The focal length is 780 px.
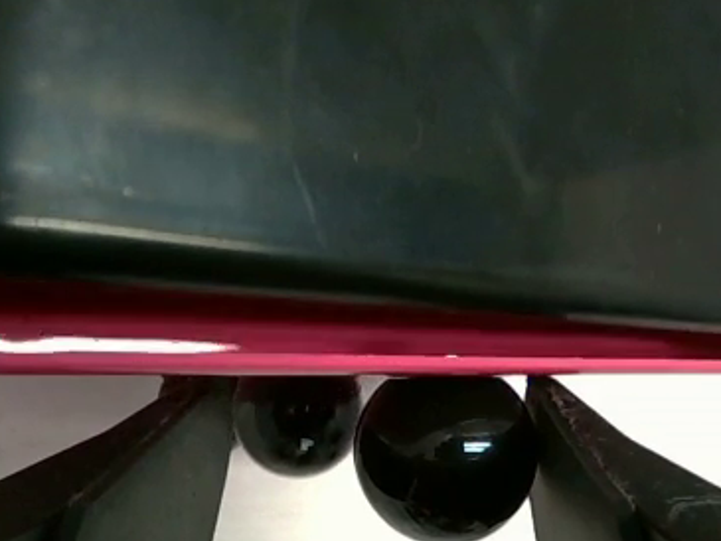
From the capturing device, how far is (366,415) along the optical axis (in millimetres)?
142

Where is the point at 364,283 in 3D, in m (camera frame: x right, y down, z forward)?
(0.001, 0.002, 0.093)

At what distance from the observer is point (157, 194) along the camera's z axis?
82 mm

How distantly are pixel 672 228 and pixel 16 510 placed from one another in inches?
3.82

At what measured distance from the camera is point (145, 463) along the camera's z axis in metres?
0.101

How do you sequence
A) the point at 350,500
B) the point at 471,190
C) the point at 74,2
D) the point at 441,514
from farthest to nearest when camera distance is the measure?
the point at 350,500 > the point at 441,514 > the point at 471,190 > the point at 74,2

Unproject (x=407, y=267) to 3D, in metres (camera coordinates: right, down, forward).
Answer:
(0.006, 0.000, 0.094)

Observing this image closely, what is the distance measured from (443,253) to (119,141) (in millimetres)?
40

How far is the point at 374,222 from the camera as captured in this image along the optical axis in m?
0.093

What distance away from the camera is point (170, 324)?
0.100 metres

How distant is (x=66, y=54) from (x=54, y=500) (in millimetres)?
47

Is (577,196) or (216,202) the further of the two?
(577,196)

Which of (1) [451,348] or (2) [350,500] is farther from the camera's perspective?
(2) [350,500]

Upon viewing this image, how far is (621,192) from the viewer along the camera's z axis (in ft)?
0.369

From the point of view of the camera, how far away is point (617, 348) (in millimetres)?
130

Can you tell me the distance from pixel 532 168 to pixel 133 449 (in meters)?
0.065

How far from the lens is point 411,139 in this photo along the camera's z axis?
9.6 centimetres

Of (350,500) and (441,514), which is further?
(350,500)

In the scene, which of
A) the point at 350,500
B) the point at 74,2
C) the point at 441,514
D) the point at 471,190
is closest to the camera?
the point at 74,2

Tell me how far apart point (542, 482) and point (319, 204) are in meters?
0.064

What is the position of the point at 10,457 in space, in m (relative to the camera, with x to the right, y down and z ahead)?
(-0.105, 0.056, 0.236)

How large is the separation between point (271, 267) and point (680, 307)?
0.219 ft

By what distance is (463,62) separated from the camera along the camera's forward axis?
0.328 feet
